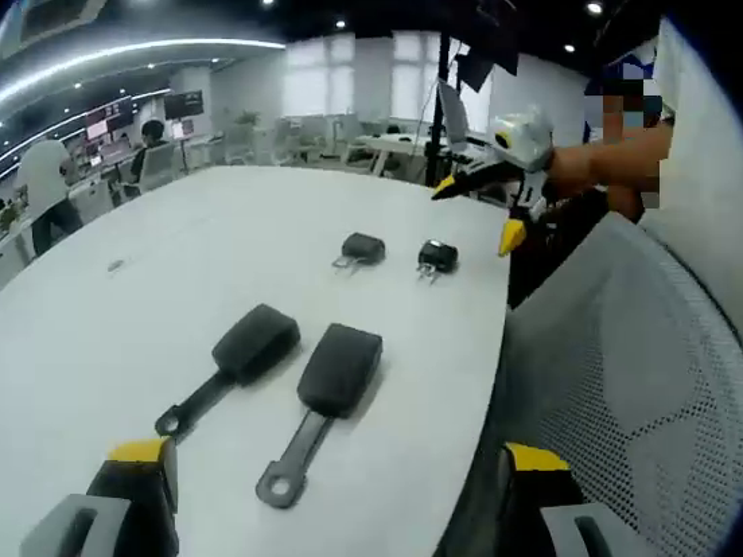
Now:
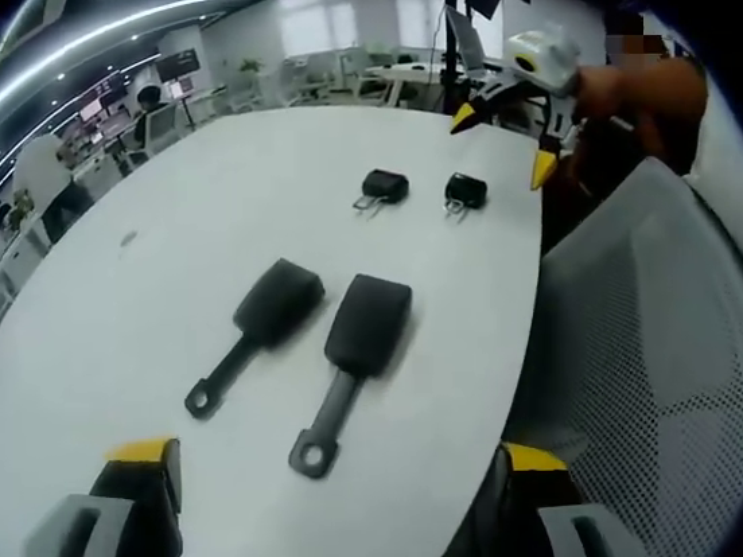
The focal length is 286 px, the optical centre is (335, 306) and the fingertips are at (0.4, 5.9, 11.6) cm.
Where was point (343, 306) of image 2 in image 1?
[317, 351]
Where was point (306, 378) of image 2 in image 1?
[277, 414]
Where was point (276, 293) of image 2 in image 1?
[254, 335]
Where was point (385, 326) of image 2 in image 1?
[356, 371]
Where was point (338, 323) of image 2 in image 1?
[311, 366]
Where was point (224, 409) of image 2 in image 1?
[194, 435]
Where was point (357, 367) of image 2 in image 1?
[327, 408]
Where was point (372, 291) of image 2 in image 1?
[345, 339]
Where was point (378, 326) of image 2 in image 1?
[349, 371]
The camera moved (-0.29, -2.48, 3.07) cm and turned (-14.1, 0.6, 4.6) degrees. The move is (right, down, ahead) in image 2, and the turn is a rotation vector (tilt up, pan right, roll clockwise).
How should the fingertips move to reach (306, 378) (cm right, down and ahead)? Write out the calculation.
In image 1: (277, 414)
Lens distortion: too large to triangulate
Estimated depth ≈ 21.1 cm
Right of the camera ≈ -2.2 cm
Down from the camera ≈ 5.5 cm
Offset = (right, down, depth) - fingertips = (-2.2, 5.5, 21.1) - (0.4, 5.9, 11.6) = (-2.6, -0.4, 9.5) cm
Between the fingers? no
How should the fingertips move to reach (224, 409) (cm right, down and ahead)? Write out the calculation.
In image 1: (194, 435)
Lens distortion: too large to triangulate
Estimated depth ≈ 20.1 cm
Right of the camera ≈ -8.7 cm
Down from the camera ≈ 8.1 cm
Offset = (right, down, depth) - fingertips = (-8.7, 8.1, 20.1) - (0.4, 5.9, 11.6) = (-9.1, 2.2, 8.5) cm
Between the fingers? no
